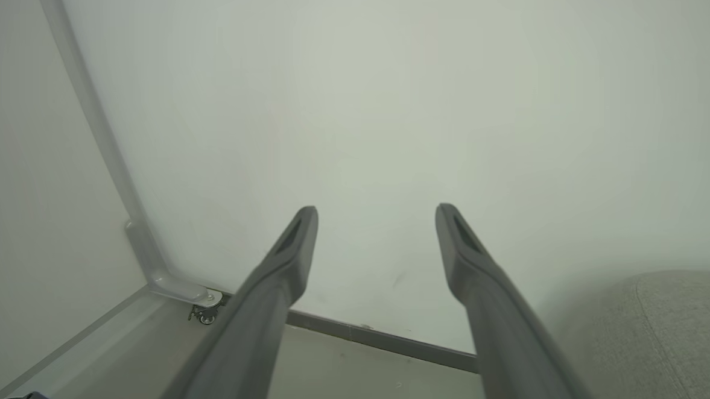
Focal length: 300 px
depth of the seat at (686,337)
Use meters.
Around 0.221 m

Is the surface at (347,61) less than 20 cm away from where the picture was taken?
No

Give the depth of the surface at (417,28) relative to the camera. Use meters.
Around 0.338 m

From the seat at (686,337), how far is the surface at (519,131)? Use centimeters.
Around 24.1 cm

